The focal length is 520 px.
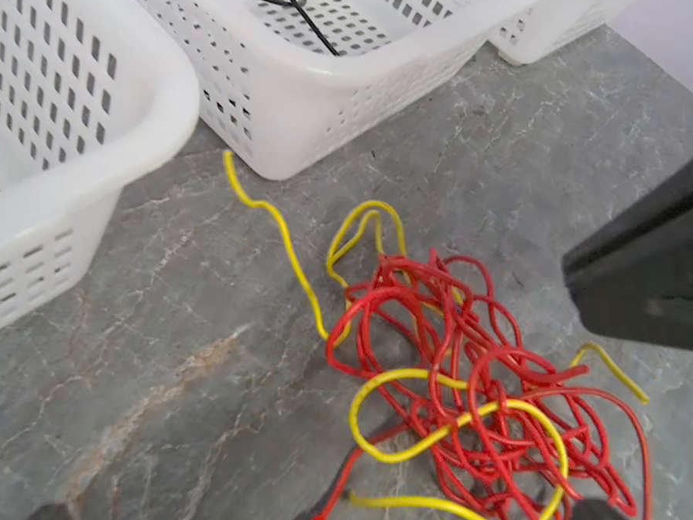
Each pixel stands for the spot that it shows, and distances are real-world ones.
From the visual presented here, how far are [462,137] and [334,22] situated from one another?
12.5cm

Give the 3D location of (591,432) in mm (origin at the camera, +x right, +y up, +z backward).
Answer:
(118, -77, -266)

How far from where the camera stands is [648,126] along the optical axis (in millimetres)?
453

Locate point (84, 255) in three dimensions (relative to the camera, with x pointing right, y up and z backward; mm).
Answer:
(-102, 2, -197)

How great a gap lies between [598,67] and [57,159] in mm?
461

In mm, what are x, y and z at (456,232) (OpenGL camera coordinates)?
(64, 16, -315)

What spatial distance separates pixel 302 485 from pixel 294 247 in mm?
109

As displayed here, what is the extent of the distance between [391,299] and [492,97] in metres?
0.22

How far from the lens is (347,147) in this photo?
1.068ft

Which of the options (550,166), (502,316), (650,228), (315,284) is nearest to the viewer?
(650,228)

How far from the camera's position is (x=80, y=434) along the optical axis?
0.20m

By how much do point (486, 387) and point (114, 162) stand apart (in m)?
0.18

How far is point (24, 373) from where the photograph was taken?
199mm

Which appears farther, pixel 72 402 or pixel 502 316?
pixel 502 316

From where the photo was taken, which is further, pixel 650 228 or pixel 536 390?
pixel 536 390

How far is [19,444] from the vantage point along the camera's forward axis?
18.7 cm

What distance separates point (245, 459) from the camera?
20.9 centimetres

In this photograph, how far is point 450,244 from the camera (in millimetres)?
308

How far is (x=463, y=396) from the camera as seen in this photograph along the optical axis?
0.802ft

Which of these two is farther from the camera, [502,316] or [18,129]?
[502,316]

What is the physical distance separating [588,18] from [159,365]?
40.9cm

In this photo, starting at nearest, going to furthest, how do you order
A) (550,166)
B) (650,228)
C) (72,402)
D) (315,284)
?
(650,228) → (72,402) → (315,284) → (550,166)

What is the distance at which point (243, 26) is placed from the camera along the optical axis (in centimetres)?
18.5
